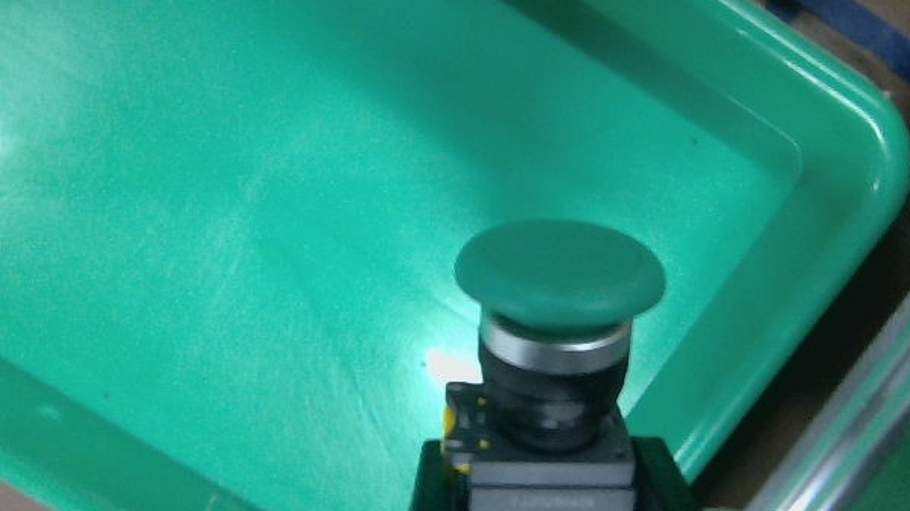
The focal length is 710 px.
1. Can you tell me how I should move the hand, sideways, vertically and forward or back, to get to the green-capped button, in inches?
right: 0, up: 2 and back: 1
